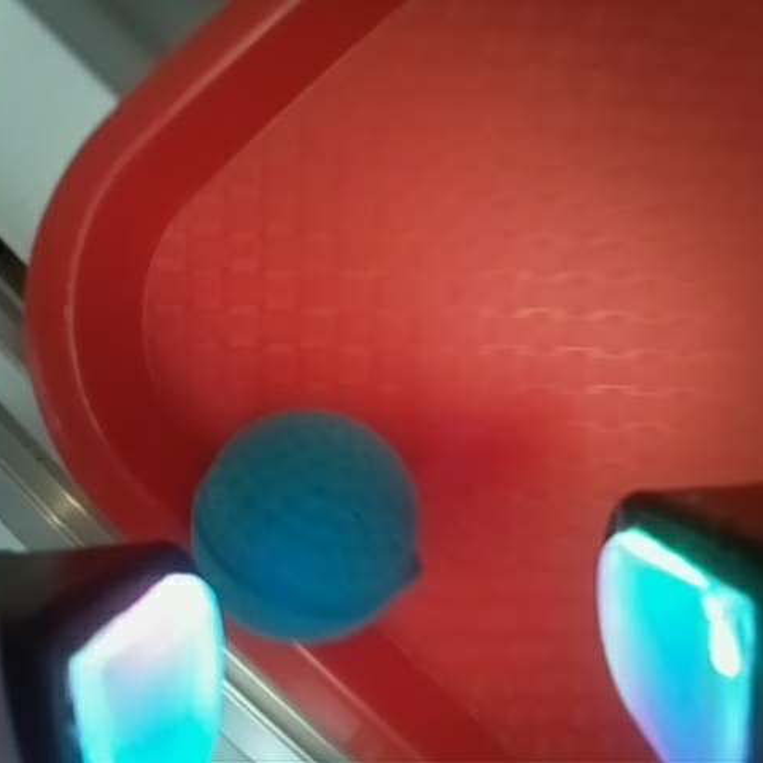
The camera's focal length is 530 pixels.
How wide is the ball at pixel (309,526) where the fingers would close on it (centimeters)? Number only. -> 3.6
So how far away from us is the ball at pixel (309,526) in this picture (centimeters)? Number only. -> 7.8
